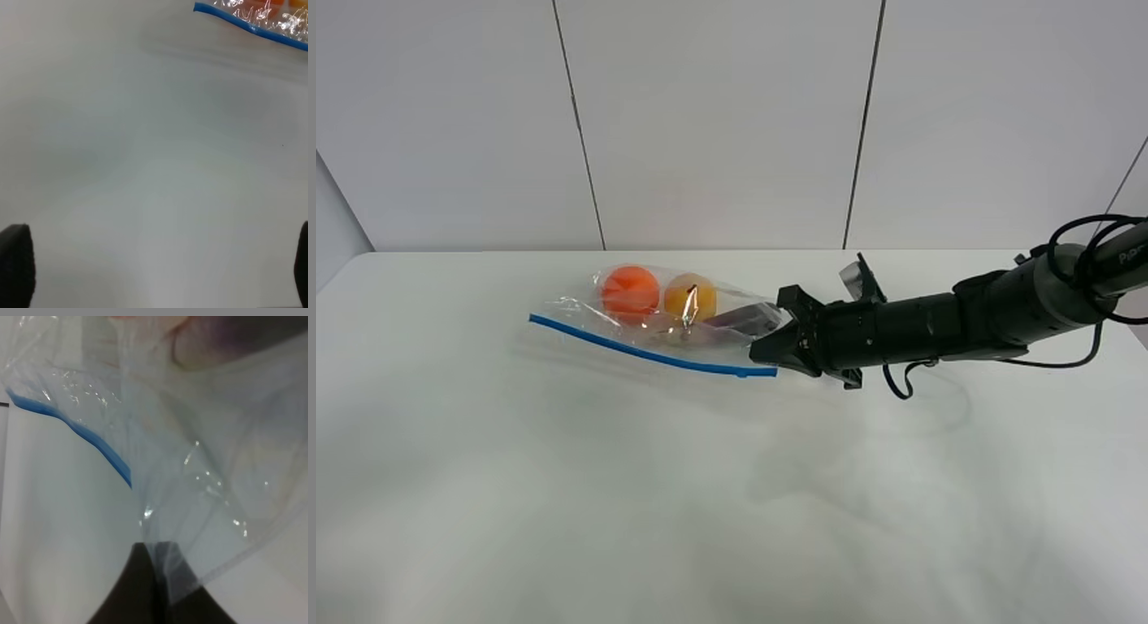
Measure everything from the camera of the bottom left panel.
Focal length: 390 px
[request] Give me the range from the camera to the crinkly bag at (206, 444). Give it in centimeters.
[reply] 25.4 centimeters
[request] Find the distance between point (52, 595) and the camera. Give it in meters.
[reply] 0.453 meters
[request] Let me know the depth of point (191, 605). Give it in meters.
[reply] 0.083 meters
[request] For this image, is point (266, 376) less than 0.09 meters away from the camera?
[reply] No
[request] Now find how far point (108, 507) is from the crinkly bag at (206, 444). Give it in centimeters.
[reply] 13.2 centimeters
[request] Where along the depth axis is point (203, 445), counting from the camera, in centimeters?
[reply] 25.6 centimeters
